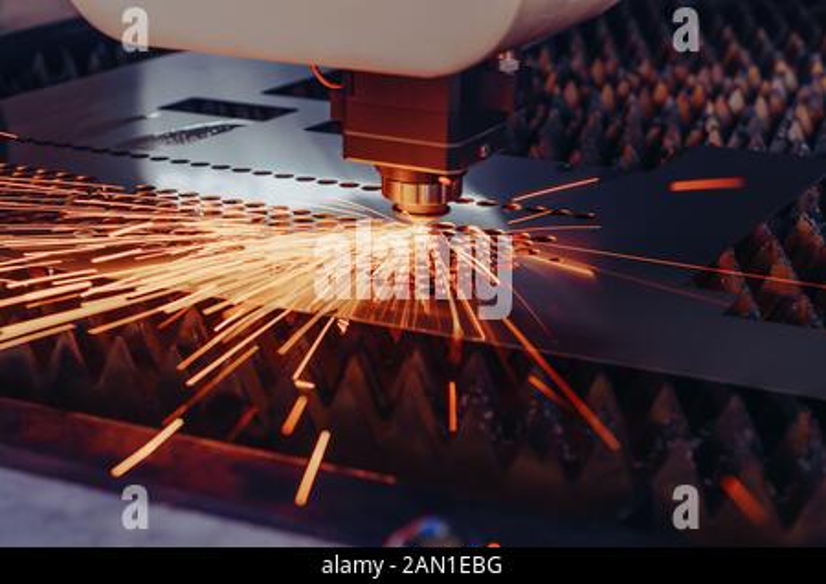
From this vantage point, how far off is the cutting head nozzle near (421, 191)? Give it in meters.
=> ~1.042m
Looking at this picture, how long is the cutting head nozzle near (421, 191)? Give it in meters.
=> ~0.042m
